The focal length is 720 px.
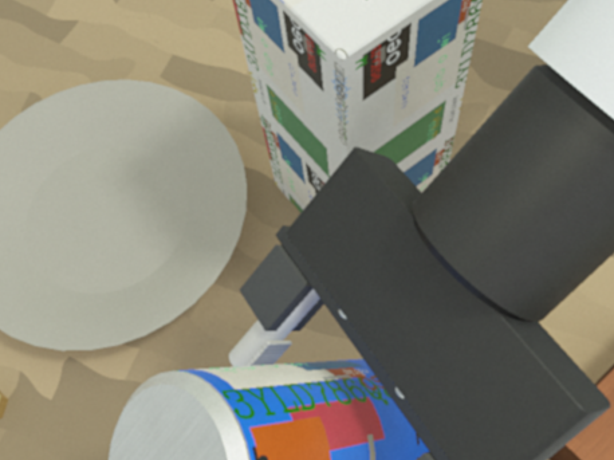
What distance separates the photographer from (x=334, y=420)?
0.818 ft

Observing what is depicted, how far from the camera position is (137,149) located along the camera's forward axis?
487 millimetres

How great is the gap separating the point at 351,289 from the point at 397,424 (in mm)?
65

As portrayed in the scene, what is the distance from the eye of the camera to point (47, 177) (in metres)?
0.483

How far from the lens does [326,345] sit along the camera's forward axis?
0.424m

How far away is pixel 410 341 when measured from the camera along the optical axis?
0.759ft

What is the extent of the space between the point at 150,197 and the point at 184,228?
1.32 inches

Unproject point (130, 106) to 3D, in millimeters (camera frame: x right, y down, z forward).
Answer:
(-120, -84, 490)

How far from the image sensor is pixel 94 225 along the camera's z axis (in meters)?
0.465

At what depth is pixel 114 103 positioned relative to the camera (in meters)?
0.491

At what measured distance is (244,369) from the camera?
25.1cm

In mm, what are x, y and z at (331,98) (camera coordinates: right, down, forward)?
(10, -53, 289)

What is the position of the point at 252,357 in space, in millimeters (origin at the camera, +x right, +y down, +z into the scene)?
(-21, 50, 283)

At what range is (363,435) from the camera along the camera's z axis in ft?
0.847
